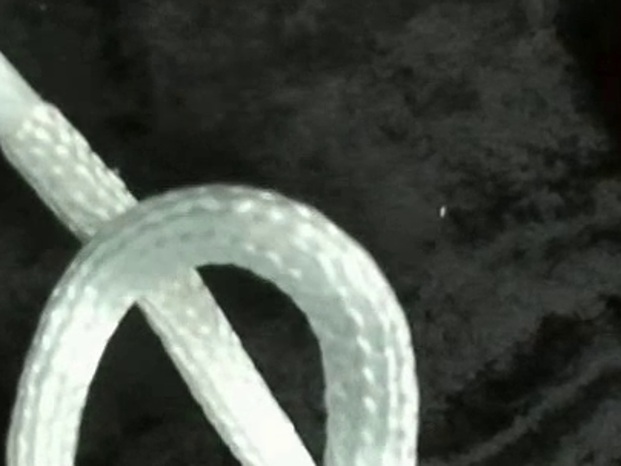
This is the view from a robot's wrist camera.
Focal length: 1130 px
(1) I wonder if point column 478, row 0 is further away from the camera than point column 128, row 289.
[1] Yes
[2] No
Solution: 1
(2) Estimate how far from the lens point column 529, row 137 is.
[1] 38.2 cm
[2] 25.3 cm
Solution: 2
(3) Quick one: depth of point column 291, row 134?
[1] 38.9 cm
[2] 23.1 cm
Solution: 2
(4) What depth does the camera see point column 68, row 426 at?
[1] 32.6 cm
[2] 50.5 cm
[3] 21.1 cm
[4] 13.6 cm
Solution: 3
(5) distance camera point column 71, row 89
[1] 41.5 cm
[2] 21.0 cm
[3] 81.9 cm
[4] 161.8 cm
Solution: 2
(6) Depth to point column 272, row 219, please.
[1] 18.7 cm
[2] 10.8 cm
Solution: 1
